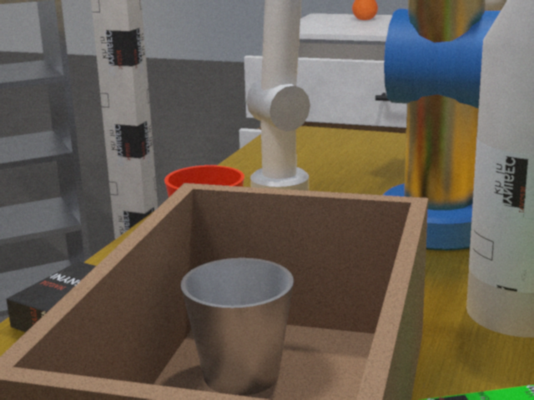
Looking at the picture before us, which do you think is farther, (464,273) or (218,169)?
(218,169)

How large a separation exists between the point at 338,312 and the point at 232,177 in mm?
221

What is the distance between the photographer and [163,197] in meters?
2.978

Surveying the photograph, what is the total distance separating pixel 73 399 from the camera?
1.333 feet

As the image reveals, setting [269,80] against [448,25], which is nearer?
[448,25]

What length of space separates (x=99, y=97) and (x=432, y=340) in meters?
4.011

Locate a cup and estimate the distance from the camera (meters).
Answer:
[241, 331], 0.571 meters

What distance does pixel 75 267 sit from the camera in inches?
29.73

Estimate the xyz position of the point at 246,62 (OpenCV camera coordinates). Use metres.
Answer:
(-0.041, -0.280, 1.678)

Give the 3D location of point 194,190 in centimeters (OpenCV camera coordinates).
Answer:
(-5.9, -0.8, 67.5)

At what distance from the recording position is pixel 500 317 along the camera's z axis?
675 mm

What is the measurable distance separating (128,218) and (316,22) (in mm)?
748

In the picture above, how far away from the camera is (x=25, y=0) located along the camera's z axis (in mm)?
1943

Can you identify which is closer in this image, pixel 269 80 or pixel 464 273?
pixel 464 273

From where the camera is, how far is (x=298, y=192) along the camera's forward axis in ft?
2.160

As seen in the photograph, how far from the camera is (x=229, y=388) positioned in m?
0.597

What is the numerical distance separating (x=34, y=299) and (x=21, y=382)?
0.296 meters

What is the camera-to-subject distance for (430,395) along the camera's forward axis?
23.57 inches
